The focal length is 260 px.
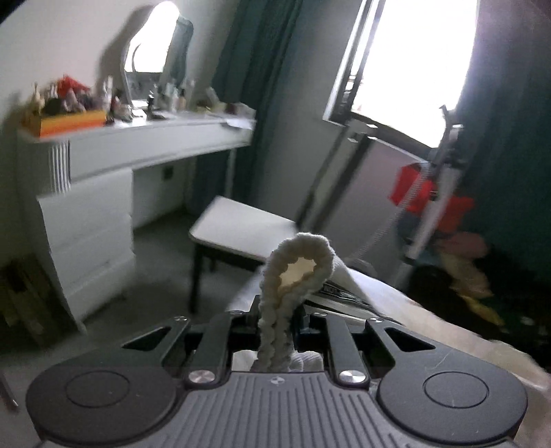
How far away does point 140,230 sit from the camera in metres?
1.458

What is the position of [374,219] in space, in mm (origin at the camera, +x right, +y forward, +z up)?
(576, 1481, 121)

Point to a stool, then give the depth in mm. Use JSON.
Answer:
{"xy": [241, 231], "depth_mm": 987}

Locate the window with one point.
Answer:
(413, 62)

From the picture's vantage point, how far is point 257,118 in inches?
57.02

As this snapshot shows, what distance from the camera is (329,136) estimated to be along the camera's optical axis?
145.7 centimetres

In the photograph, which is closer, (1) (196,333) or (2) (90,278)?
(1) (196,333)

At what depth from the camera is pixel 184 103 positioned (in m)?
1.075

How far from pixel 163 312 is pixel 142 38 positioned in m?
1.269

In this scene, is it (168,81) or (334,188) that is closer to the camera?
(334,188)

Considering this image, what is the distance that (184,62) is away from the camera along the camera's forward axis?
1041 millimetres

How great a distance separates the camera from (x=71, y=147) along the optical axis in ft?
1.594

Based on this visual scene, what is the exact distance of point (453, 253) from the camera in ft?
3.578

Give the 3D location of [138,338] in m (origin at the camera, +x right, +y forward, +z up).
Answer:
(-0.048, 0.074, -0.034)

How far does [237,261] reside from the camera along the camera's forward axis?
2.983 ft

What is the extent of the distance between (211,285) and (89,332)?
64.9 centimetres

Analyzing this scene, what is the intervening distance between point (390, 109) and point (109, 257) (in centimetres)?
161.5

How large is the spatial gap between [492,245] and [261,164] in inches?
59.54

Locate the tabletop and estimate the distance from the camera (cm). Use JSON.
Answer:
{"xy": [168, 119], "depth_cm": 84.7}

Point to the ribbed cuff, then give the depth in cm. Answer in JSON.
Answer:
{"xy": [299, 265], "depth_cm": 9.7}

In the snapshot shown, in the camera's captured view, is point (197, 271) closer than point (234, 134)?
Yes
